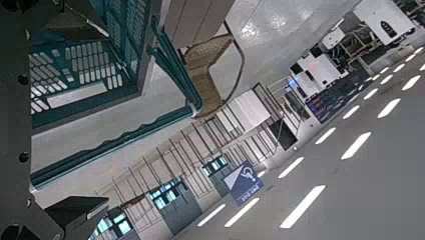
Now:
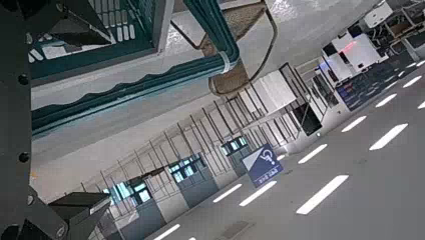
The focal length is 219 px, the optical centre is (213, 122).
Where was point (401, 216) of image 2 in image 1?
[374, 219]
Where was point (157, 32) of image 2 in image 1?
[142, 80]
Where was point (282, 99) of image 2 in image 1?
[257, 117]
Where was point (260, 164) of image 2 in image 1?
[241, 182]
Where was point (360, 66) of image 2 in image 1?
[324, 82]
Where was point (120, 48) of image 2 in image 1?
[110, 95]
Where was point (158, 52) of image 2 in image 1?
[142, 95]
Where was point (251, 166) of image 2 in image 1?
[232, 185]
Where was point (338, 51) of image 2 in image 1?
[303, 70]
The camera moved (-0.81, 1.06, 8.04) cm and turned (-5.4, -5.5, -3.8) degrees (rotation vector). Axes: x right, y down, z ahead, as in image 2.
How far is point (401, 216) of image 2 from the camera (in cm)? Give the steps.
Same point in image 1: (374, 219)
Lens distortion: small
Without the rotation = (374, 219) rotated by (5.4, 5.5, 3.8) degrees = (395, 213)
Parallax in x = 395 - 401 = -6 px, too small to triangulate
Depth ~ 242.4 cm
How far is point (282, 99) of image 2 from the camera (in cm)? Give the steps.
Same point in image 1: (257, 117)
Lens distortion: small
Without the rotation = (257, 117) rotated by (5.4, 5.5, 3.8) degrees = (281, 100)
Parallax in x = 281 - 282 = -1 px, too small to triangulate
Depth ~ 506.1 cm
